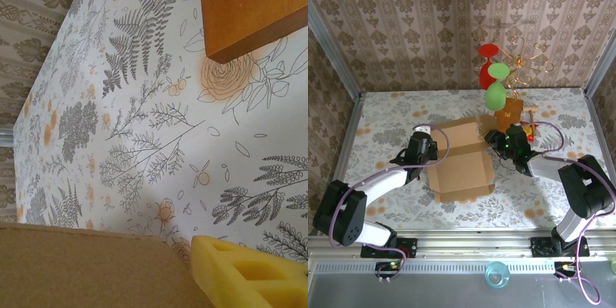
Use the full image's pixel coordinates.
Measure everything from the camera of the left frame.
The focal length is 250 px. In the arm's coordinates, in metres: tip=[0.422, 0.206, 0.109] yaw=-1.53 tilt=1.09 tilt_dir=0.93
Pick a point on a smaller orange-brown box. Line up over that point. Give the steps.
Smaller orange-brown box: at (253, 26)
Where the gripper would land: (261, 226)
Error right in the image ≈ 0.018 m, after correcting for the viewing angle (in raw pixels, the point is left of the landing spot)
Error up in the image ≈ 0.108 m
Image right, in the arm's axes = (cos(yaw), sin(yaw)) = (cos(-1.53), sin(-1.53)) = (0.041, -0.999)
Image up, in the arm's axes = (-sin(yaw), cos(yaw)) = (0.999, 0.041)
Move = error right × image right + error up × image up = 0.018 × (0.041, -0.999) + 0.108 × (0.999, 0.041) = (0.109, -0.014) m
New position = tip + move = (0.422, 0.206) + (0.109, -0.014) = (0.531, 0.192) m
Distance to move = √(0.109² + (-0.014)²) = 0.110 m
Lined up before moving (within 0.02 m)? 0.110 ≥ 0.02, so no
